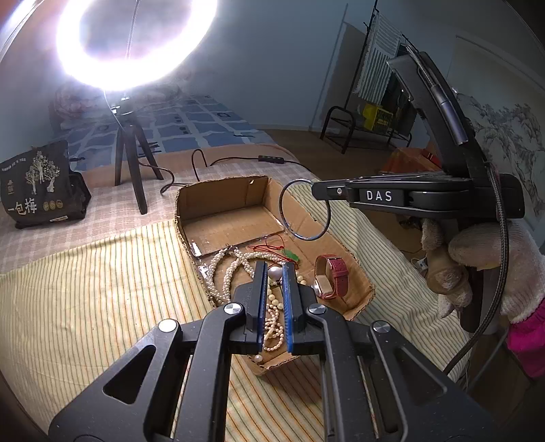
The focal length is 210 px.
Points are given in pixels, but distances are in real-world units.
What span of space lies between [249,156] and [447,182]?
521 mm

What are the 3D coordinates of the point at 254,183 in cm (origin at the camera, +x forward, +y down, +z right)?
(35.5, -5.3, -3.1)

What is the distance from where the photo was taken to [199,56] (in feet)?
3.705

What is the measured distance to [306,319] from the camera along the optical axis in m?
0.077

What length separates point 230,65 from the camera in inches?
51.03

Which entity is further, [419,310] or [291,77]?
[291,77]

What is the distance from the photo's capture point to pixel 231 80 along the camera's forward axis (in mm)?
1389

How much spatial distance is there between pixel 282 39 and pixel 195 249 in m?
1.840

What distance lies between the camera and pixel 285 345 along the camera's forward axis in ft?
0.665

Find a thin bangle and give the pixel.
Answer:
(304, 209)

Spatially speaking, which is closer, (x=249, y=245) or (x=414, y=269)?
(x=249, y=245)

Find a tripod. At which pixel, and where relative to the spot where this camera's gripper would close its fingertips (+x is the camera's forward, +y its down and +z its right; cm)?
(131, 163), offset (16.1, -12.2, -24.0)

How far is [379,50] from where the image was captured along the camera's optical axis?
130.7cm

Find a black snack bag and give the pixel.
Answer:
(39, 185)

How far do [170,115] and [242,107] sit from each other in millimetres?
934

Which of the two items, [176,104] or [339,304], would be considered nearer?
[339,304]

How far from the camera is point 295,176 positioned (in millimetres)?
512

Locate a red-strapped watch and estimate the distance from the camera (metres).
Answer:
[336, 275], 0.224 metres

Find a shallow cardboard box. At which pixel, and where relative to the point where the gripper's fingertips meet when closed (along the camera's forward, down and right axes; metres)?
(221, 201), offset (0.208, -0.057, -0.083)

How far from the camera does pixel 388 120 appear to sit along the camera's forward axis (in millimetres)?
1905

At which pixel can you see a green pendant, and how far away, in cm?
(290, 253), 31.0 cm

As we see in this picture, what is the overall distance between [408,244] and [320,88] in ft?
5.598

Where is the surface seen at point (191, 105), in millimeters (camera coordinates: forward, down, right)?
(1001, -608, -452)
